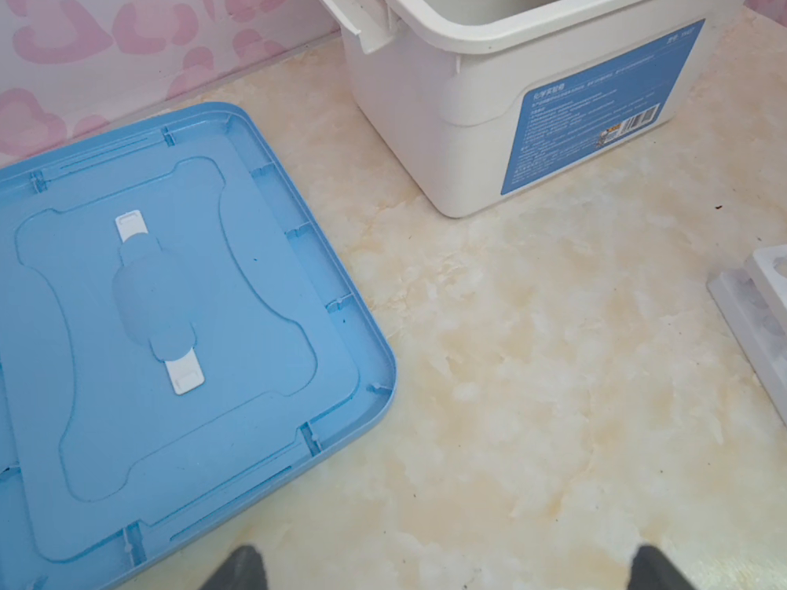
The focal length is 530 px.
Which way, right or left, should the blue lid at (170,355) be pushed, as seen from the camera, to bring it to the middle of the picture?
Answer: right
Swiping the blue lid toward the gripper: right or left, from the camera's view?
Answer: right
